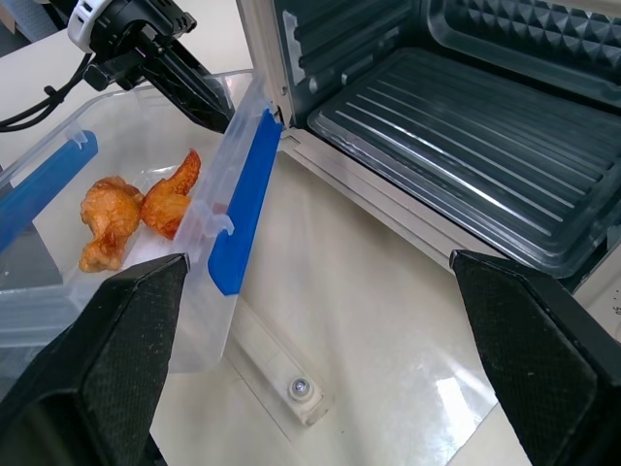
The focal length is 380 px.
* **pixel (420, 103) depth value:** 12.1 inches
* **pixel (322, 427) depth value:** 8.3 inches
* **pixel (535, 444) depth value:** 2.7 inches
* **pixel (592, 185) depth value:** 9.1 inches
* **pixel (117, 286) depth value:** 2.9 inches
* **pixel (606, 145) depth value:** 9.8 inches
